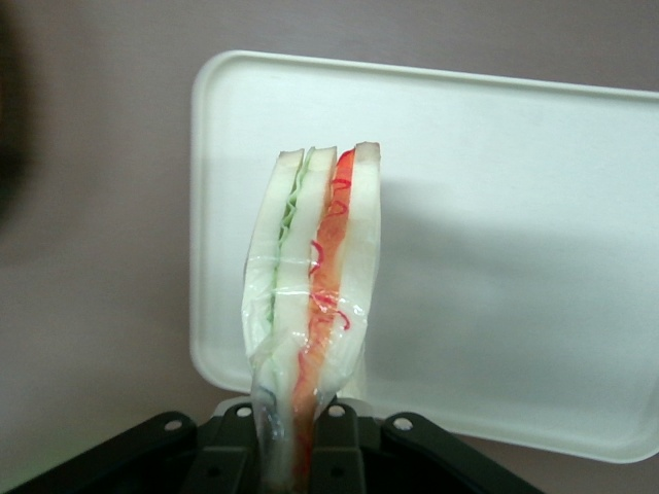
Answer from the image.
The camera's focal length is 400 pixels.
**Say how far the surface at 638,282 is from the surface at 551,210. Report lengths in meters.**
About 0.080 meters apart.

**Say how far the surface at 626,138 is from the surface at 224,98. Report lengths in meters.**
About 0.267 meters apart.

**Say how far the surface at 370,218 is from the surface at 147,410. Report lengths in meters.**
About 0.328 meters apart.

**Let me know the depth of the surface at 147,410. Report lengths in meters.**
0.377 meters, roughly.

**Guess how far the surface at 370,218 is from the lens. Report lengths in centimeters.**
Around 16.6 centimeters.

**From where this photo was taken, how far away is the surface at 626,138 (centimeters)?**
Maybe 25.2 centimeters.

